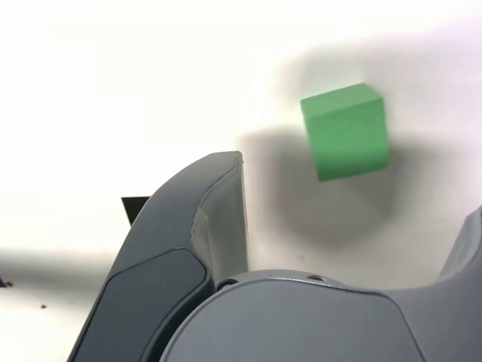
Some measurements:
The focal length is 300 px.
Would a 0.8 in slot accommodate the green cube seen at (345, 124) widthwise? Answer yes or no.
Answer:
no
